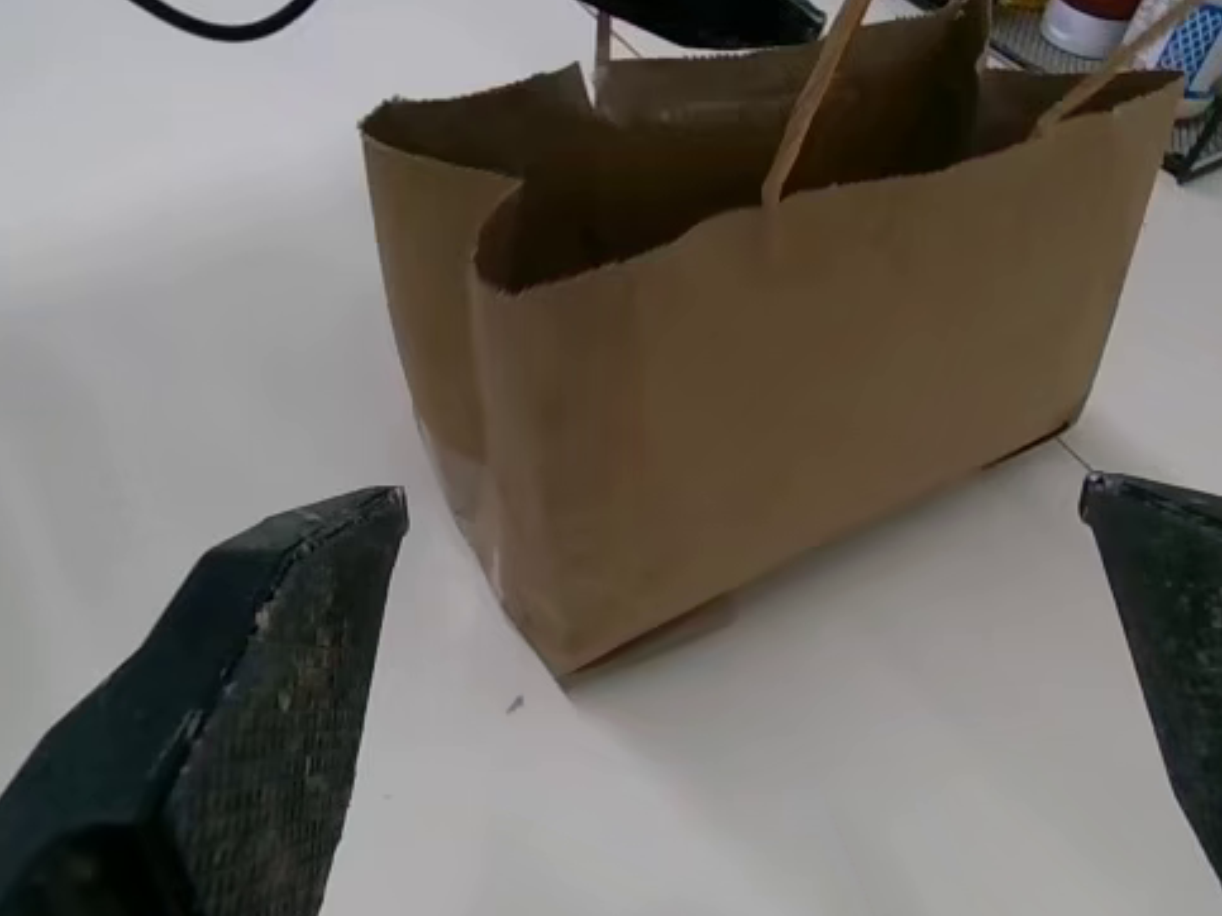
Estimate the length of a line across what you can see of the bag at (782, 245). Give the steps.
Physical span ~ 23.5 cm
Endpoints: (418, 416), (1152, 73)
Span in pixels = sqrt((1152 - 418)**2 + (416 - 73)**2) = 810 px
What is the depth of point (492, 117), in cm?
26.2
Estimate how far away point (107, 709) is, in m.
0.062
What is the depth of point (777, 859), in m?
0.258
